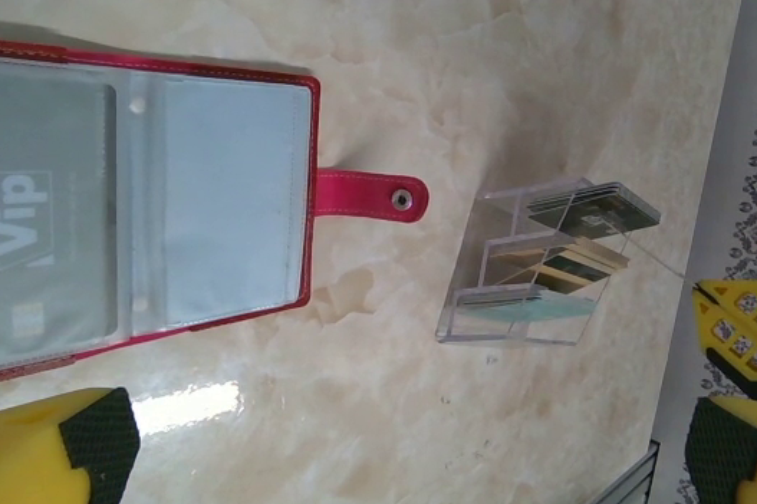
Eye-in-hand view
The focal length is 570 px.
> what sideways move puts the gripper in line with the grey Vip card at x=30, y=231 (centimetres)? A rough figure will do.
12 centimeters left to line up with the grey Vip card at x=30, y=231.
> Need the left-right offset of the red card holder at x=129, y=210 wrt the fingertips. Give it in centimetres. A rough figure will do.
It comes to 10 centimeters left.
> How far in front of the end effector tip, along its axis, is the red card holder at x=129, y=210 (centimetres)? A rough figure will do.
10 centimeters ahead.
